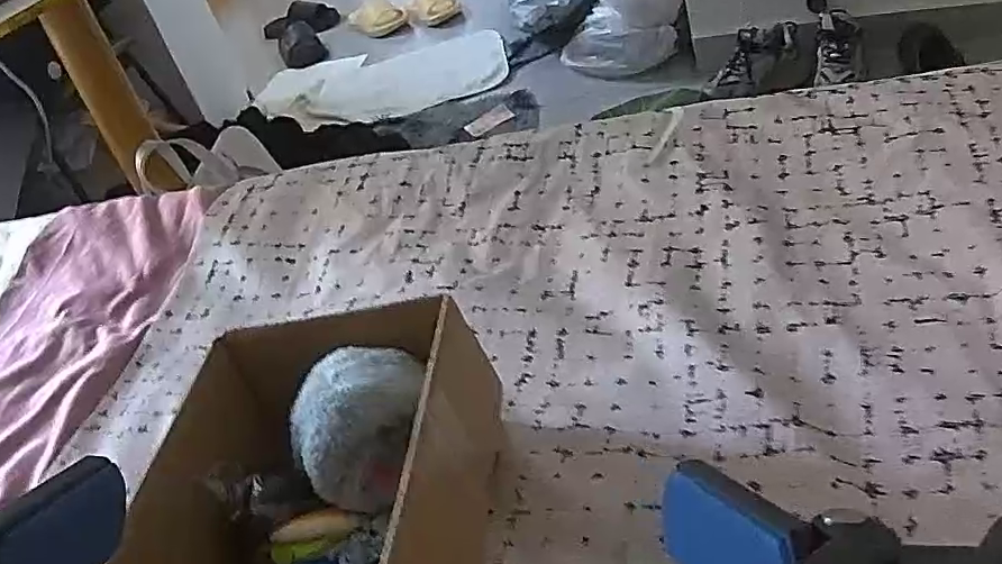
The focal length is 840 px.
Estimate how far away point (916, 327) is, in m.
0.44
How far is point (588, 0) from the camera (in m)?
1.76
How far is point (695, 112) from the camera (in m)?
0.68
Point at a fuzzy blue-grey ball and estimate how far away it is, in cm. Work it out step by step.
Pixel: (357, 401)
Endpoints: (330, 504), (370, 347)
Size in the image = sqrt((370 - 330)^2 + (504 - 347)^2) = 162 px
Physical size ≈ 8.7 cm
Distance = focal length * physical size / size in the image = 840 * 8.7 / 162 = 45.1 cm
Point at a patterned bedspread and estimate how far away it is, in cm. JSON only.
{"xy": [938, 305], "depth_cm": 44.3}
